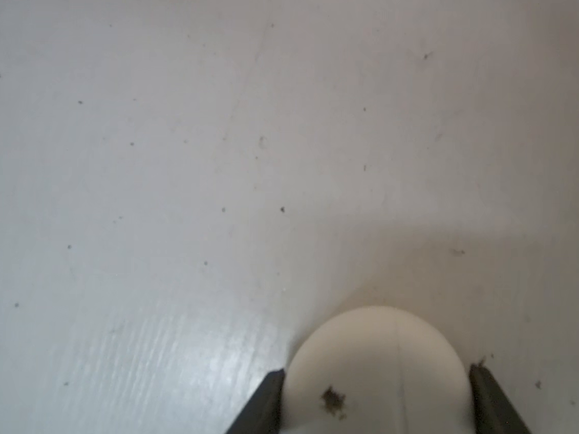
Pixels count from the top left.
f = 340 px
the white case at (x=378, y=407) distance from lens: 81 millimetres
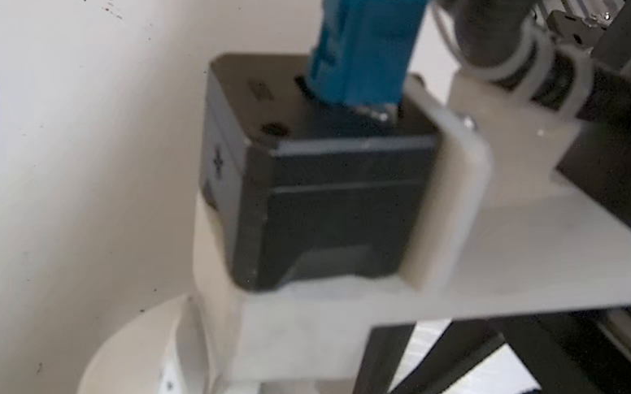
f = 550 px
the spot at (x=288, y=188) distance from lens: 73 millimetres
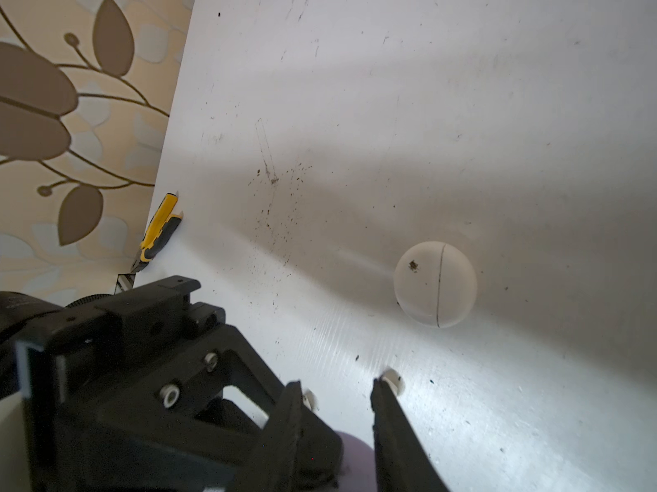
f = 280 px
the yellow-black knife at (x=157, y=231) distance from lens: 470 millimetres
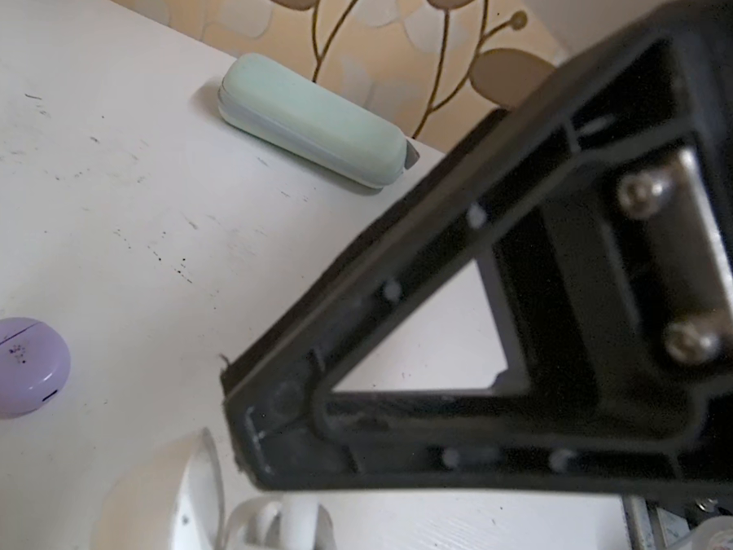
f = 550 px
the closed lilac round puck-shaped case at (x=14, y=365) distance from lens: 239 millimetres
